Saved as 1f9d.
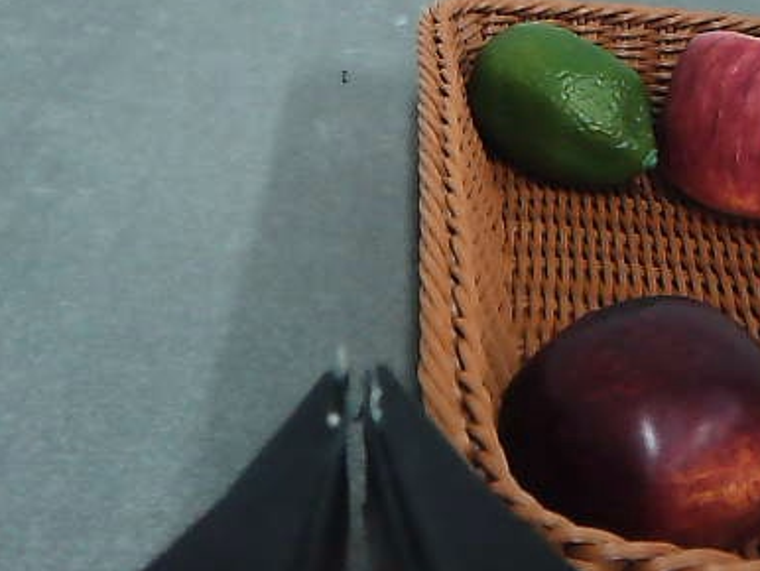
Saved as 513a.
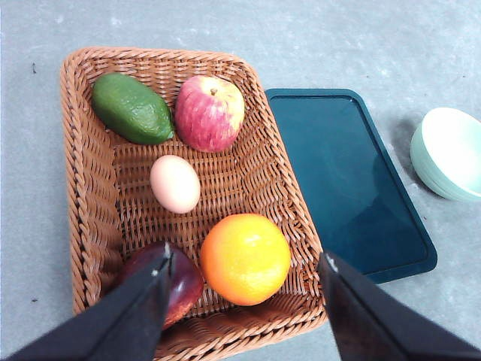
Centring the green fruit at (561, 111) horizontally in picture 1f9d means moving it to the left.
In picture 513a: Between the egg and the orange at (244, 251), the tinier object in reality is the egg.
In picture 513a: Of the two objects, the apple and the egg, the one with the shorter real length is the egg.
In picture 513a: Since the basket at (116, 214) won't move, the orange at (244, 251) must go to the left in the image to meet it.
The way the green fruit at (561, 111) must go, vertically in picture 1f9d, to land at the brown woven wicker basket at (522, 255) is down.
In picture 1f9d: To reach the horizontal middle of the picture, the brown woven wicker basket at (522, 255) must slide left.
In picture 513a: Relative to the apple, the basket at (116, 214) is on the left in the image.
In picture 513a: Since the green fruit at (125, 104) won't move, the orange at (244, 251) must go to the left in the image to meet it.
